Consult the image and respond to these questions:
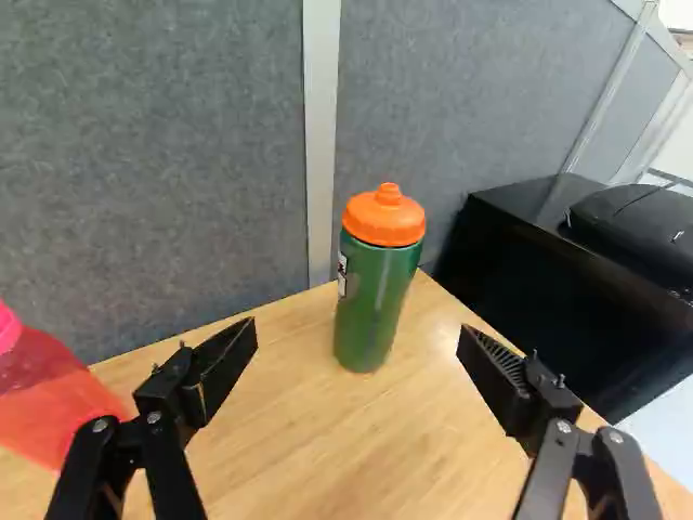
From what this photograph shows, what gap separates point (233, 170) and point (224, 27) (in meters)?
0.12

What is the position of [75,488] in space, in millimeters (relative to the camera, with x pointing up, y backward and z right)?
(-70, -77, -90)

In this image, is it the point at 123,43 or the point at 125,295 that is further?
the point at 125,295

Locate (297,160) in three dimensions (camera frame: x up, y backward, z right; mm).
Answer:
(136, -321, -72)

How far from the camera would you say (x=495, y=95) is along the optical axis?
17.61 inches

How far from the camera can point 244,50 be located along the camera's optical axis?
23.5 cm

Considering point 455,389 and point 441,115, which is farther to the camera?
point 441,115

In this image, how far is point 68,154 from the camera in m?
0.21

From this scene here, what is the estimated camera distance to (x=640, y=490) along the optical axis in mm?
79

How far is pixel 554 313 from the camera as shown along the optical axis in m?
0.47

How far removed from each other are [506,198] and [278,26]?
0.50 meters

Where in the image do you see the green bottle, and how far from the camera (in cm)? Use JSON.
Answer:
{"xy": [375, 298], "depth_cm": 23.4}

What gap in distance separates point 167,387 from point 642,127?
5.736 ft

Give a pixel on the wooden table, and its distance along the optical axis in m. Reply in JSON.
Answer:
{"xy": [325, 444], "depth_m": 0.253}

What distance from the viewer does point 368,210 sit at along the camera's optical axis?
20.2cm

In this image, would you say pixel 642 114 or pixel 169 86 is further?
pixel 642 114

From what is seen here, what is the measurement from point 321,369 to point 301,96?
1.028 feet

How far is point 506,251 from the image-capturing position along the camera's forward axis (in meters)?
0.51

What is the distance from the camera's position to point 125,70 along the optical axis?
0.659 feet
